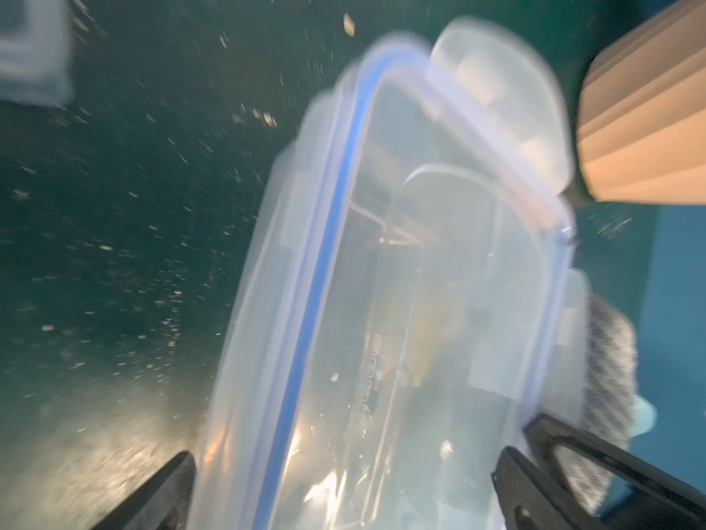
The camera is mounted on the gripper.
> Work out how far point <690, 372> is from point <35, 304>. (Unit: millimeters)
726 mm
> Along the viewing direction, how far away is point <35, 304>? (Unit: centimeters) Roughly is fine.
11 cm
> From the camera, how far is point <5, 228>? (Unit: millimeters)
107 mm
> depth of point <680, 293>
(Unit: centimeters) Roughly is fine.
47 cm
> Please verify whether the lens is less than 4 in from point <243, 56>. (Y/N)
N
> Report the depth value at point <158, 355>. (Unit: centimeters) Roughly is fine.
13 cm
